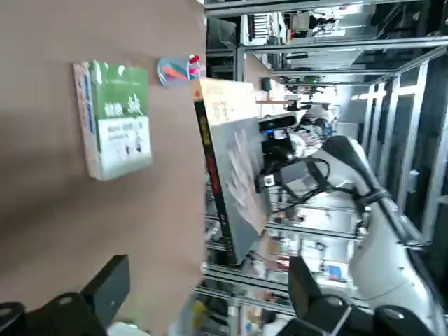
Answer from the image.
Is the robot's tool lined up with the held book at [235, 189], allowing 4.2 cm of error? Yes or no? yes
Forward gap along the gripper's pointing direction between gripper tips and the held book at [235, 189]? 22.5 cm
